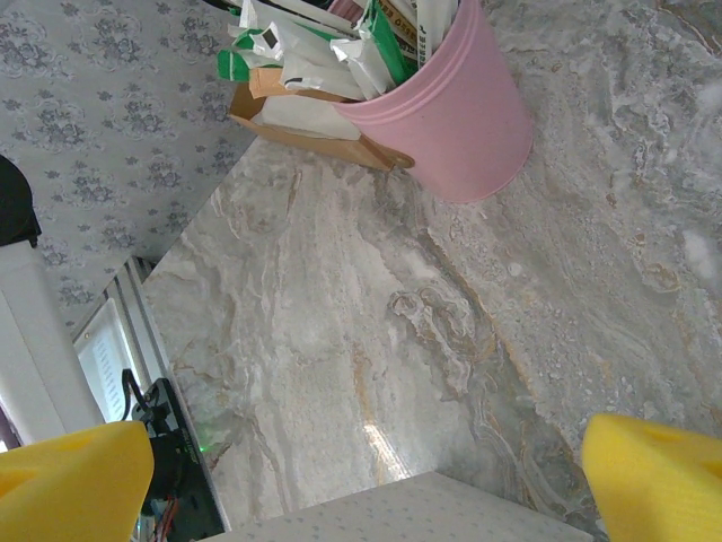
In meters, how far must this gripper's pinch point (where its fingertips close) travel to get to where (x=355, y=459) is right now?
0.31

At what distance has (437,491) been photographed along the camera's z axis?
0.912 feet

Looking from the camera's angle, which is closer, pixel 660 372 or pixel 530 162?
pixel 660 372

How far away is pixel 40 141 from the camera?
48.5 cm

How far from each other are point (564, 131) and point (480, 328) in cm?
16.7

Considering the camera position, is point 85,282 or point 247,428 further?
point 85,282

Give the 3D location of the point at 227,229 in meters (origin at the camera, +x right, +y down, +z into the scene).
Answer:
(-0.166, -0.051, 0.539)

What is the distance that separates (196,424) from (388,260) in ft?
0.94

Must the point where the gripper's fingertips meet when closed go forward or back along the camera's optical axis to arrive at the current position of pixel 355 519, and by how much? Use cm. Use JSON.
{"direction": "forward", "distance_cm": 12.0}

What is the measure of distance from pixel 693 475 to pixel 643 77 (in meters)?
0.35

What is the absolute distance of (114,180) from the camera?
56.0cm

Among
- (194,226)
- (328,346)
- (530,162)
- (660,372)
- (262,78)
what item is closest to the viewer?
(262,78)

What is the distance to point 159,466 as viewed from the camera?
0.44 meters

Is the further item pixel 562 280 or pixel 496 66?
pixel 562 280

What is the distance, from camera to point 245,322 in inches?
19.06

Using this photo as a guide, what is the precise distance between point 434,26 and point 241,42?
97 millimetres

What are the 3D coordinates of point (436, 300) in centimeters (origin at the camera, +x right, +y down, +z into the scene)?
(6.1, 2.4, 36.7)

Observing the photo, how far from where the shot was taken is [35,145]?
485 mm

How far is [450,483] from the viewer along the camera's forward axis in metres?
0.31

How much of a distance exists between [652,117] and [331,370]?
0.33 meters

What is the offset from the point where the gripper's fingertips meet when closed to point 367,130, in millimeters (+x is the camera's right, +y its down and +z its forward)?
(2, -126, 191)

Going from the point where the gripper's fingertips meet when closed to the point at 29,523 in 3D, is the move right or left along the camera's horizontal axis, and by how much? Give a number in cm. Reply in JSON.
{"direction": "left", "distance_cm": 4.8}

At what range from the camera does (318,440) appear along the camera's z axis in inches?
15.61

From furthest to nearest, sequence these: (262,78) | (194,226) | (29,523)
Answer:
(194,226), (262,78), (29,523)

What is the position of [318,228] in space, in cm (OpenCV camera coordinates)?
(-4.6, -4.4, 45.8)

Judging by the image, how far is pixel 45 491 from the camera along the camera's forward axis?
0.214 feet

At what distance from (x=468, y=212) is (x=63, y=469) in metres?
0.34
